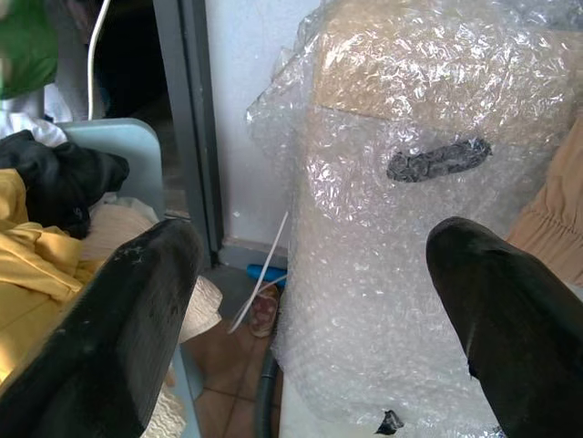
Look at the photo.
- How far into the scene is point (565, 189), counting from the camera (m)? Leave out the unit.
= 0.179
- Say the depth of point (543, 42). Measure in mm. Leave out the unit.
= 179
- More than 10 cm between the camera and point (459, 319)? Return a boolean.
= False
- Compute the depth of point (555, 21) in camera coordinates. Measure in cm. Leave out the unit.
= 18.1
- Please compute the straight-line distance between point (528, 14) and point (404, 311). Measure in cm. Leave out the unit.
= 18.5
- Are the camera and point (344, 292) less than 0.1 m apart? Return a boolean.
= False
